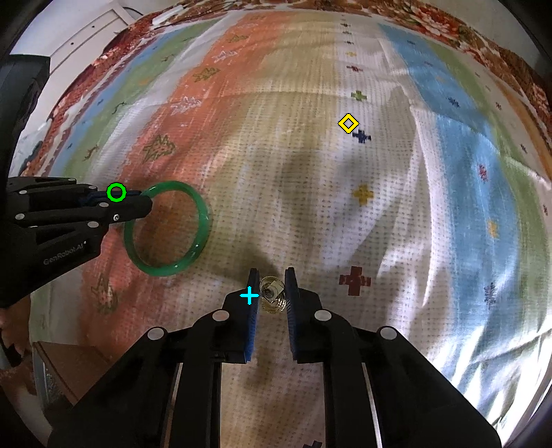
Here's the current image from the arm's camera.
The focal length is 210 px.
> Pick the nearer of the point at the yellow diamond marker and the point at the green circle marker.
the point at the green circle marker
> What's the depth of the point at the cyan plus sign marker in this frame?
9.3 cm
